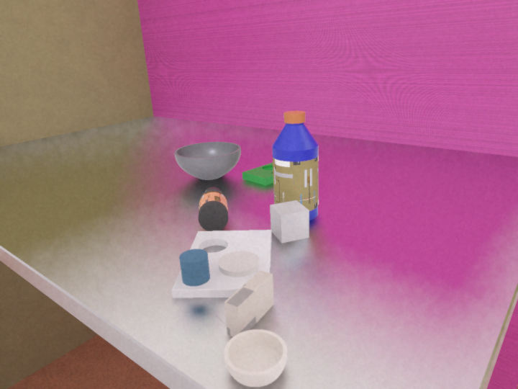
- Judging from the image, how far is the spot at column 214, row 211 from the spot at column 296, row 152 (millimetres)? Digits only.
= 141
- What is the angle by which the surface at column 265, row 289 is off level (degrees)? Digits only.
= 90
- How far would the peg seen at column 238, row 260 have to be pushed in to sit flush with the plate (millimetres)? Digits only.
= 7
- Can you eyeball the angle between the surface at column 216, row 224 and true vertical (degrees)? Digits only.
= 0
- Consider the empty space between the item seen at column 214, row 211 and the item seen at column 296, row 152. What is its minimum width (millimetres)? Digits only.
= 71
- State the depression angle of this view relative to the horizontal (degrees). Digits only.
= 21
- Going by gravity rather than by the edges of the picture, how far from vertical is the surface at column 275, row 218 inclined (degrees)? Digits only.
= 0
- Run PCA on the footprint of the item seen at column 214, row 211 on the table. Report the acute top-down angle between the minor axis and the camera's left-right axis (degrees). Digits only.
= 5
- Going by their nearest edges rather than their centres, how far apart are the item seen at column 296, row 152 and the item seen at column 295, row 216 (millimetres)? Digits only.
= 12
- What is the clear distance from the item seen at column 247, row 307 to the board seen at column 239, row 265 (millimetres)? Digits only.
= 6
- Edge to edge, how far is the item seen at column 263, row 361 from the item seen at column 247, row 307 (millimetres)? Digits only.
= 9
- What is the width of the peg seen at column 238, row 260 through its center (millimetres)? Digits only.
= 47
